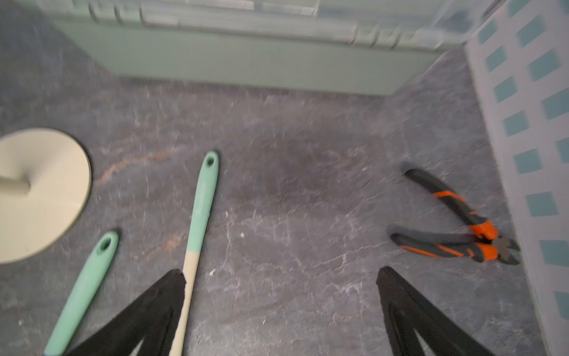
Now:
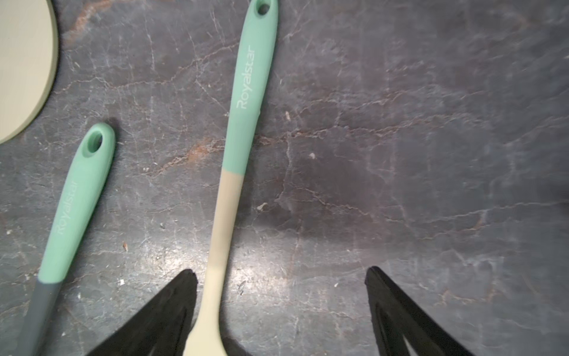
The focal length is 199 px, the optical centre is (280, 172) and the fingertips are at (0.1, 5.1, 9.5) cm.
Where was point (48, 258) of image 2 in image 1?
[55, 335]
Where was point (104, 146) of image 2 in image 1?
[111, 246]
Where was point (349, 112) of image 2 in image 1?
[261, 208]
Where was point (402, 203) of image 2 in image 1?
[297, 257]
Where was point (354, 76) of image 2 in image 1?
[261, 189]
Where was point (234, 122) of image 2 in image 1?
[194, 220]
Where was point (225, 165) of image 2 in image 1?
[188, 247]
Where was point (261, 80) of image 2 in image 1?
[209, 197]
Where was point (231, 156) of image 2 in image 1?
[192, 241]
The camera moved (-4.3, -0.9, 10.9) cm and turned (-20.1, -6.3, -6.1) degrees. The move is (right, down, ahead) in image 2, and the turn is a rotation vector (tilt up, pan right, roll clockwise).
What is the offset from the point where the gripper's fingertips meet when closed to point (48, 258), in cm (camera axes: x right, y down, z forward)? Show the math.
In image 1: (55, 335)
Lens distortion: small
With the camera's turn undone = (55, 335) rotated by (20.1, 6.3, 6.1) degrees = (120, 216)
Disparity in x = 120 - 48 = 72 px
Pixels from centre = 120 - 280 = -160 px
Depth = (focal length * move right - pixels from centre * move ahead) / disparity = (199 * (-4.3) - (-160) * 10.9) / 72 = (-855.7 - (-1744)) / 72 = 888.3 / 72 = 12.3 cm
Right of the camera: about -14.4 cm
Down from the camera: about 5.0 cm
From the fingertips = (right, down, depth) - fingertips = (-14.4, 5.0, 12.3) - (0.1, 5.1, 9.5) = (-14.5, -0.1, 2.8) cm
Would the fingertips close on that exact spot? no
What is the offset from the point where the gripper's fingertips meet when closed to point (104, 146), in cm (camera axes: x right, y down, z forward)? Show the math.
In image 1: (111, 246)
Lens distortion: small
With the camera's turn undone = (111, 246) rotated by (20.1, 6.3, 6.1) degrees = (150, 156)
Disparity in x = 150 - 104 = 46 px
Pixels from centre = 150 - 280 = -130 px
Depth = (focal length * move right - pixels from centre * move ahead) / disparity = (199 * (-4.3) - (-130) * 10.9) / 46 = (-855.7 - (-1417)) / 46 = 561.3 / 46 = 12.2 cm
Right of the camera = (x - centre x) * depth / focal length = (104 - 280) * 12.2 / 199 = -10.8 cm
Down from the camera = (y - centre y) * depth / focal length = (146 - 172) * 12.2 / 199 = -1.6 cm
From the fingertips = (right, down, depth) - fingertips = (-10.8, -1.6, 12.2) - (0.1, 5.1, 9.5) = (-10.9, -6.7, 2.7) cm
Would the fingertips close on that exact spot? no
